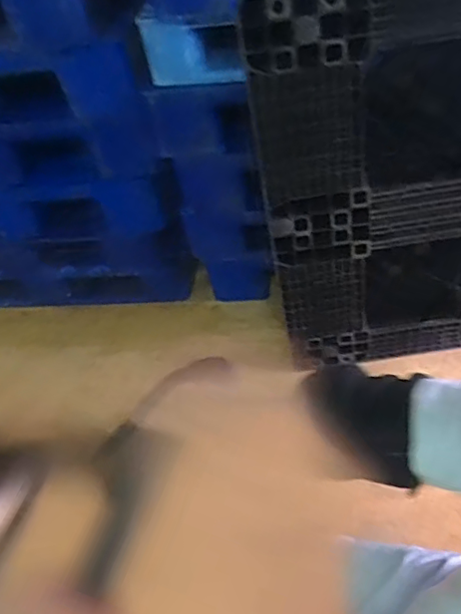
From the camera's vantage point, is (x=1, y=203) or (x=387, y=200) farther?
(x=1, y=203)

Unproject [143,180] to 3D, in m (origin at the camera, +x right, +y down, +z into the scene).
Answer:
(-0.249, -0.358, 1.785)

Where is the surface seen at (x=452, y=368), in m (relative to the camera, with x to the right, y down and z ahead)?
(0.694, 0.192, 1.727)

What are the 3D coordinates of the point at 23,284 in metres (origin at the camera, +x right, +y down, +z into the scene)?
(-0.741, -0.067, 2.191)

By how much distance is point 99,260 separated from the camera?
6.712ft

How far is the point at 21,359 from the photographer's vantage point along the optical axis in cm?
189.8

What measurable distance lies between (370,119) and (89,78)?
2.431 ft

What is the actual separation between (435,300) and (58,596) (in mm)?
1260

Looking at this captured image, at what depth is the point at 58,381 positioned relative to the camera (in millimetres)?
1886

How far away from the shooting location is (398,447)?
1.398 feet

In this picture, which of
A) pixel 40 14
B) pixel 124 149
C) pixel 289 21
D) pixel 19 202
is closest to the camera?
pixel 289 21

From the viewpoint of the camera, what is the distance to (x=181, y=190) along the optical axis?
1.771 m

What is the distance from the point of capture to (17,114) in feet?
5.794

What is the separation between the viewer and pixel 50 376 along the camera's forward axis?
1.880 metres

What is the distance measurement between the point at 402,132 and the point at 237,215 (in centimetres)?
57.3

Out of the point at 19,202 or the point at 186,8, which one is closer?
the point at 186,8

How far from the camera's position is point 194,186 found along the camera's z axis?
1751mm

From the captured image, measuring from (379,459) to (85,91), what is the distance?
57.41 inches

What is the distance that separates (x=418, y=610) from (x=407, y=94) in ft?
3.751

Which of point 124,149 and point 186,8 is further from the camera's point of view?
point 124,149

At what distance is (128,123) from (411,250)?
82.9cm

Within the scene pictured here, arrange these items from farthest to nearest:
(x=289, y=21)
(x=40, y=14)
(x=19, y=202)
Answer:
(x=19, y=202) → (x=40, y=14) → (x=289, y=21)

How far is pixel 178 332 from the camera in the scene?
1.940 metres
